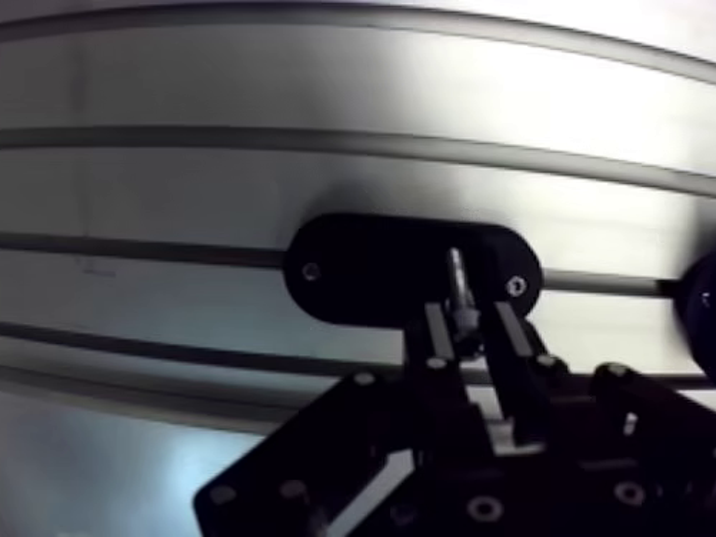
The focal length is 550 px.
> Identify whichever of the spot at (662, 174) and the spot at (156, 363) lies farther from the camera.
spot at (156, 363)
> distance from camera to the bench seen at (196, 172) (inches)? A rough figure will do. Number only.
8
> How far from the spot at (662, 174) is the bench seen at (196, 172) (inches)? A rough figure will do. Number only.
8
